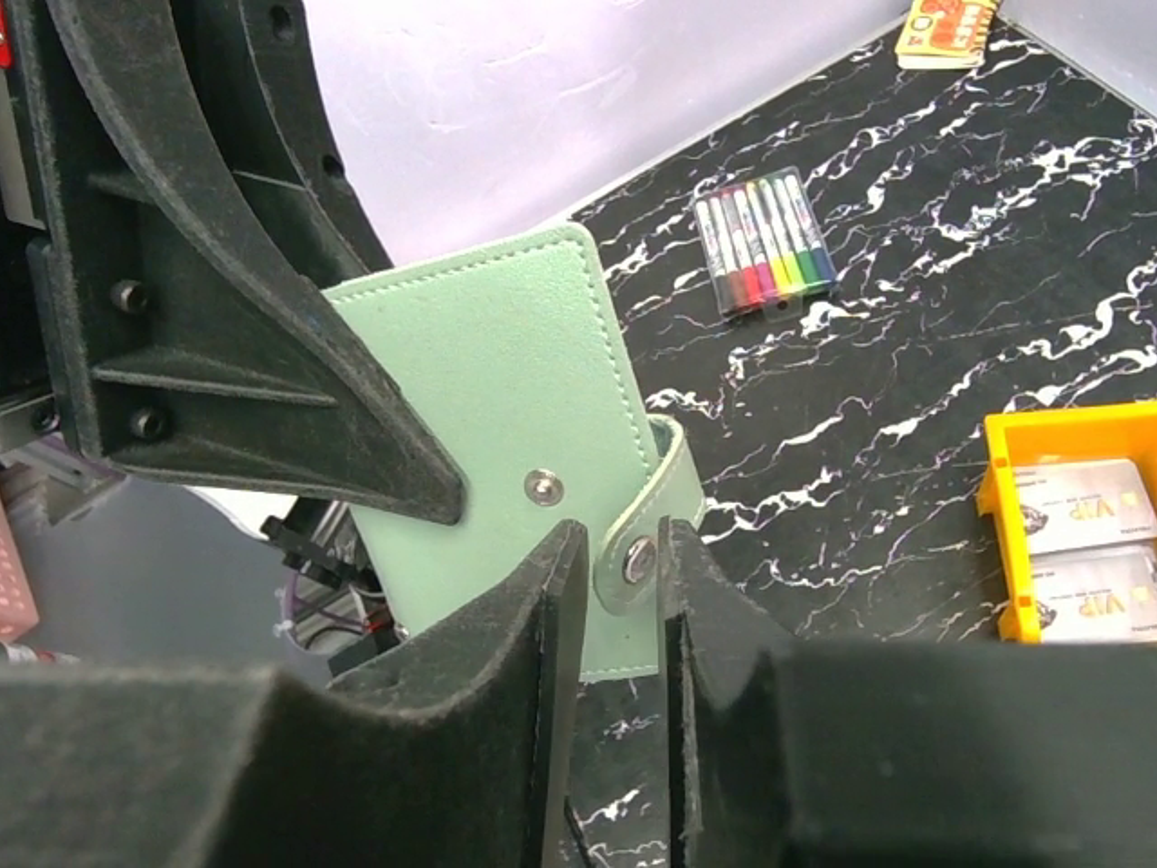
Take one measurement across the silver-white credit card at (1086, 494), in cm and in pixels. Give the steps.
True size ≈ 5.7 cm
Edges: (1082, 463), (1093, 546)
Apparent size = √((1093 − 1082)² + (546 − 463)²) = 84 px
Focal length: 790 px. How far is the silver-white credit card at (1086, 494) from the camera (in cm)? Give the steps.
Depth = focal length × true size ÷ apparent size = 790 × 5.7 ÷ 84 = 53.6 cm
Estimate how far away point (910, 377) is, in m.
0.619
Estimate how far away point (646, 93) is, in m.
0.790
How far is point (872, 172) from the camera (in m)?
0.725
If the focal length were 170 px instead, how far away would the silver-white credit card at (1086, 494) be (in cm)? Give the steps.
Depth = focal length × true size ÷ apparent size = 170 × 5.7 ÷ 84 = 11.5 cm
